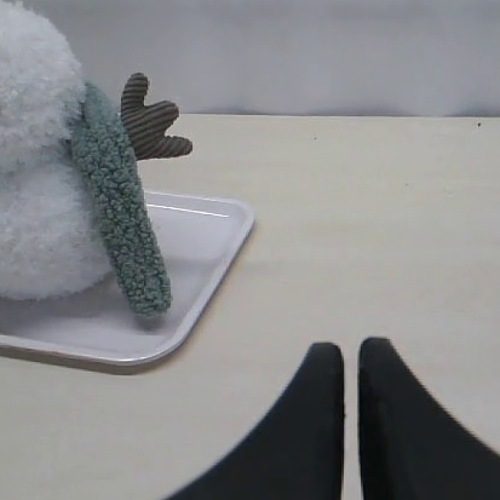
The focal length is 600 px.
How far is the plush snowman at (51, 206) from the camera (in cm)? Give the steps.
True span ≈ 15.9 cm
Edges: (42, 298), (68, 47)
Apparent span = √((68 - 42)² + (298 - 47)²) = 252 px
Distance = focal length × true span / apparent span = 600 × 15.9 / 252 = 37.9 cm
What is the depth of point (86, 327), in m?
0.393
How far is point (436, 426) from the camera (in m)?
0.081
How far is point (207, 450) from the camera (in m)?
0.318
